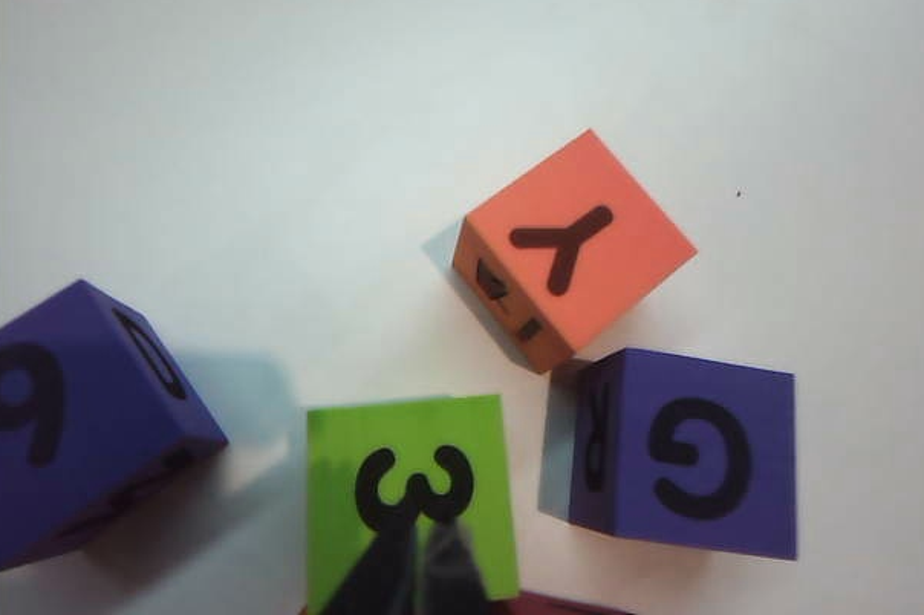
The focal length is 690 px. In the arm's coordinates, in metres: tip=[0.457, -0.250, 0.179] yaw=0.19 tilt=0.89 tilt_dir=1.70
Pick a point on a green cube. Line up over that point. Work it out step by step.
Green cube: pixel (459, 430)
Spot straight below the gripper: (424, 527)
Gap right in the picture: about 0.009 m
Gap up in the picture: about 0.024 m
Picture right, in the arm's axes = (cos(yaw), sin(yaw)) = (cos(0.19), sin(0.19)) = (0.982, 0.189)
Picture up, in the arm's axes = (-sin(yaw), cos(yaw)) = (-0.189, 0.982)
Move = gap right * picture right + gap up * picture up = 0.009 * (0.982, 0.189) + 0.024 * (-0.189, 0.982) = (0.004, 0.025) m
New position = tip + move = (0.457, -0.250) + (0.004, 0.025) = (0.461, -0.225) m
Length of the move = sqrt(0.004^2 + 0.025^2) = 0.025 m
Lined up already (within 0.02 m)? 0.025 >= 0.02, so no
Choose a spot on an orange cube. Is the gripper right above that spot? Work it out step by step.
Orange cube: pixel (572, 244)
Spot straight below the gripper: (424, 527)
Gap right in the picture: about 0.039 m
Gap up in the picture: about 0.077 m
Picture right, in the arm's axes = (cos(yaw), sin(yaw)) = (cos(0.19), sin(0.19)) = (0.982, 0.189)
Picture up, in the arm's axes = (-sin(yaw), cos(yaw)) = (-0.189, 0.982)
Move = gap right * picture right + gap up * picture up = 0.039 * (0.982, 0.189) + 0.077 * (-0.189, 0.982) = (0.024, 0.083) m
New position = tip + move = (0.457, -0.250) + (0.024, 0.083) = (0.481, -0.167) m
Length of the move = sqrt(0.024^2 + 0.083^2) = 0.086 m
Lined up (within 0.02 m)? 0.086 >= 0.02, so no
